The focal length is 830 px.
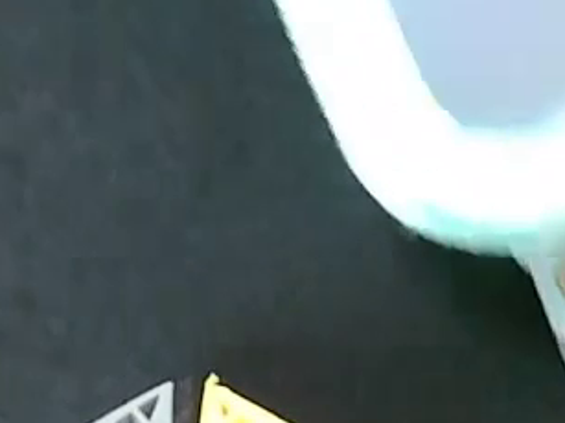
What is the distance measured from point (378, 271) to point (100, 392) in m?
0.053

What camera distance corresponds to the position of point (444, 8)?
16.1 centimetres

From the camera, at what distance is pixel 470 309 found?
0.488 feet

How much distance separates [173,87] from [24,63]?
1.11 inches

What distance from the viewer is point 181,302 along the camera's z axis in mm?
146

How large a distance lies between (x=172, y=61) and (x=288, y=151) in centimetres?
2.7

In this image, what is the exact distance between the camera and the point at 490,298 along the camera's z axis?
0.149m

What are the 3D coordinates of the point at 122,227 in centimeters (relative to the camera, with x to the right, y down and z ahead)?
(-2.9, 0.3, 14.9)

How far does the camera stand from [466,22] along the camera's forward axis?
0.161 metres

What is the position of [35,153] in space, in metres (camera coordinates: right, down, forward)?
(-0.045, -0.011, 0.151)

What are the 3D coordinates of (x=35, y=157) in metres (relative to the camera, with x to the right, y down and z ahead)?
(-0.045, -0.010, 0.151)

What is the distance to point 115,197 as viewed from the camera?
150 mm

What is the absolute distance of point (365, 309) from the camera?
148 millimetres

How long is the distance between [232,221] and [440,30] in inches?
2.07

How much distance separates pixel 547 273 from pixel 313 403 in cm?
4.7

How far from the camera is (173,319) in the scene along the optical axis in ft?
0.478

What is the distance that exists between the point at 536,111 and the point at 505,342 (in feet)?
0.140

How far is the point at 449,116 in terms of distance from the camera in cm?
15.6
